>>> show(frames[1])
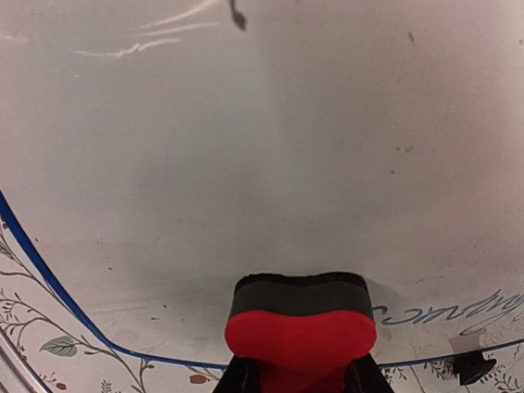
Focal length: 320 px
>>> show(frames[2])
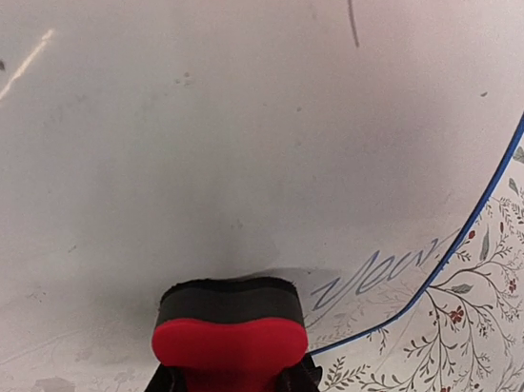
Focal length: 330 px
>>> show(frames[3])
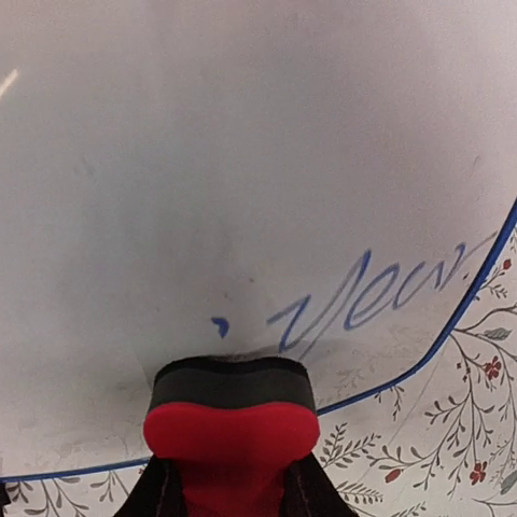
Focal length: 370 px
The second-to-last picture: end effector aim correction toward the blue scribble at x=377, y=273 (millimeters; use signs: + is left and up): -56, 10
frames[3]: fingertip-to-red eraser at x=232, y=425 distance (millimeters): 30
